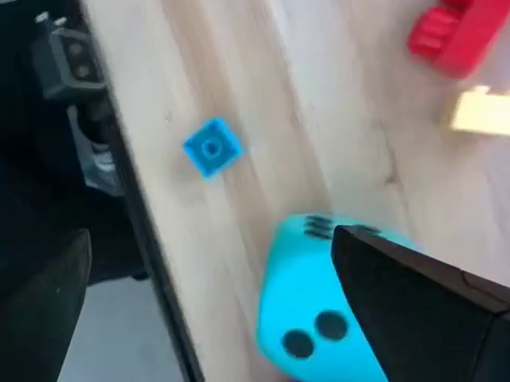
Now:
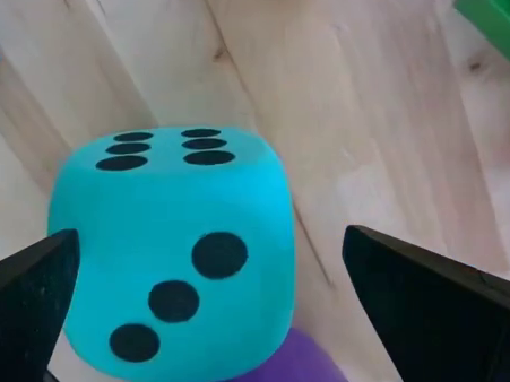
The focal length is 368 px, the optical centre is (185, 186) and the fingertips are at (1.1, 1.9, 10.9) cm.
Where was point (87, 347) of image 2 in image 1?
[268, 334]
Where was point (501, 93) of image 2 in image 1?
out of view
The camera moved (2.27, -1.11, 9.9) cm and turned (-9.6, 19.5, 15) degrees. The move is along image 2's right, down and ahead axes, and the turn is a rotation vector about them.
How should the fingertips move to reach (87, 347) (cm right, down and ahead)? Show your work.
Match in image 1: (268, 334)
Lens distortion: small
Corrected for the turn = (268, 334) rotated by (9.6, -19.5, -15) degrees = (166, 255)
Shift in y = 255 - 347 = -92 px
Pixels from centre = 255 - 186 = 69 px
Depth = (focal length × move down - pixels from centre × move ahead) / shift = (368 × (-1.11) - 69 × 9.9) / (-92) = (-408.48 - 683.1) / (-92) = -1091.58 / (-92) = 11.9 cm
Right of the camera = (x - centre x) × depth / focal length = (87 - 185) × 11.9 / 368 = -3.2 cm
Down from the camera = (y - centre y) × depth / focal length = (347 - 186) × 11.9 / 368 = 5.2 cm
From the fingertips = (right, down, depth) - fingertips = (-3.2, 5.2, 11.9) - (1.1, 1.9, 10.9) = (-4.3, 3.3, 1.0) cm
Between the fingers? no
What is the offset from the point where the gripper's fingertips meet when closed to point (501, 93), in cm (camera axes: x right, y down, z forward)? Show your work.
Match in image 1: out of view, so can't triangulate
Estimated depth ≈ 17.4 cm
Right of the camera ≈ 15.2 cm
Down from the camera ≈ -4.5 cm
From the fingertips = (right, down, depth) - fingertips = (15.2, -4.5, 17.4) - (1.1, 1.9, 10.9) = (14.1, -6.4, 6.5) cm
Between the fingers? no
